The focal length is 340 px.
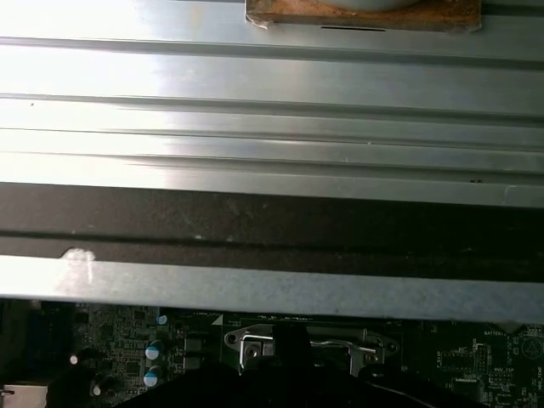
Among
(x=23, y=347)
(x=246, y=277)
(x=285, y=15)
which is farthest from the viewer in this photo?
(x=285, y=15)

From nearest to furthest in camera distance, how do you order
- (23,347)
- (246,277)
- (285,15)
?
1. (246,277)
2. (23,347)
3. (285,15)

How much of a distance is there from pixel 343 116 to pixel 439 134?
0.219ft

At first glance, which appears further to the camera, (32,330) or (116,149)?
(116,149)

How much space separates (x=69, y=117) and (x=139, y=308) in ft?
0.46

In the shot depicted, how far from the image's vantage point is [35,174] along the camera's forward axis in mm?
227

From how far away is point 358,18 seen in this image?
225 mm

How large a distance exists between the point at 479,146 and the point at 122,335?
262 mm

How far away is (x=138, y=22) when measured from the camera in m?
0.23

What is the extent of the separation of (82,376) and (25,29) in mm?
234

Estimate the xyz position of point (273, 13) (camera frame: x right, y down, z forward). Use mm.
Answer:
(2, -130, 223)

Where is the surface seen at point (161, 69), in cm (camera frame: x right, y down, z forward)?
(-7.5, -9.6, 23.2)

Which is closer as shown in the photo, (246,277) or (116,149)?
(246,277)

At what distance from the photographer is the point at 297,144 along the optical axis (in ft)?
0.76

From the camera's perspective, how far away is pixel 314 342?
19.6 centimetres

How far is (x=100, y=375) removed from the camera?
0.645 ft

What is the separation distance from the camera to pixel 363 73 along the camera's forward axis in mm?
232

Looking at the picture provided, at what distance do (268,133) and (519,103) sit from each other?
175 mm

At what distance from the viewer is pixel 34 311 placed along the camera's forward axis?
0.19 m

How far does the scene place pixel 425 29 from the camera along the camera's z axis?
0.754 feet

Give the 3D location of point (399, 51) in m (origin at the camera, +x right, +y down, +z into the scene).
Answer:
(0.089, -0.108, 0.232)

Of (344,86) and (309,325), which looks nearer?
(309,325)

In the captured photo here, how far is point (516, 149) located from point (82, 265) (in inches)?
10.66
